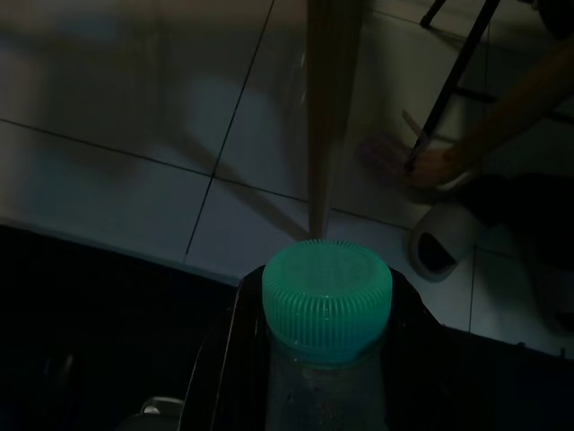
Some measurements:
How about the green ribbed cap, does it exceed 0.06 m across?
nope
